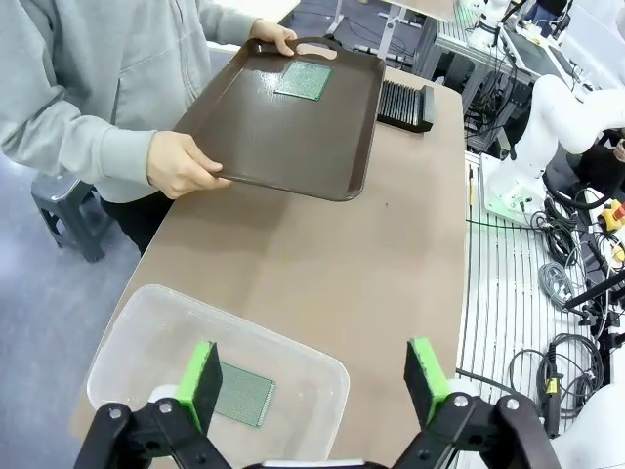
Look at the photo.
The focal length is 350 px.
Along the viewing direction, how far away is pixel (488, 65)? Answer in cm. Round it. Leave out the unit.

158

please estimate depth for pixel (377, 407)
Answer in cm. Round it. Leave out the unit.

51

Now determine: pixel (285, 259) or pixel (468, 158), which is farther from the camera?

pixel (468, 158)

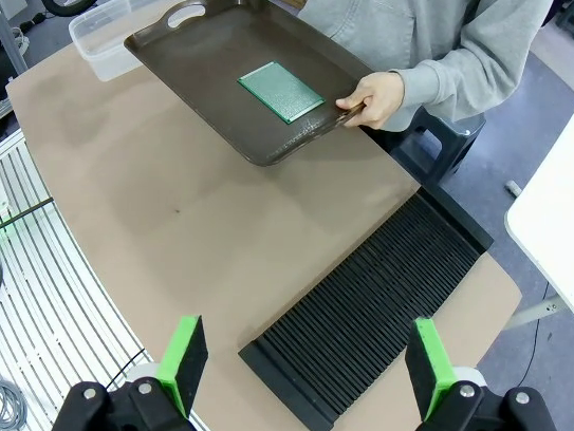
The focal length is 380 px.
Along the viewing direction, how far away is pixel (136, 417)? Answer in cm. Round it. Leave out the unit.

9

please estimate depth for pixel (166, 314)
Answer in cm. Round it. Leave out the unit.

59

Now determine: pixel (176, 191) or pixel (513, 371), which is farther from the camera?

pixel (513, 371)

